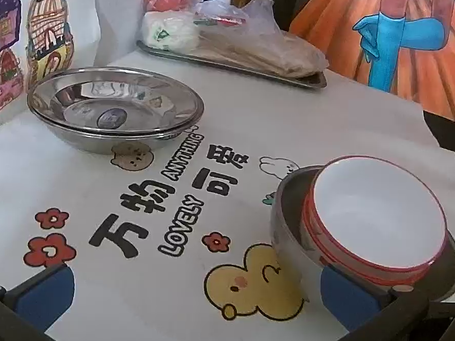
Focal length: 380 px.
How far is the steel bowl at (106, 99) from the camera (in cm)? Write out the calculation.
Real size: about 16.3 cm
Opposite edges: (28, 96), (203, 107)
Size in pixels = sqrt((203 - 28)^2 + (107 - 96)^2) = 175 px
Depth = focal length * real size / size in pixels = 380 * 16.3 / 175 = 35.4 cm
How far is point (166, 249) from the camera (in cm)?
23.8
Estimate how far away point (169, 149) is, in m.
0.343
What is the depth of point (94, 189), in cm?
27.5
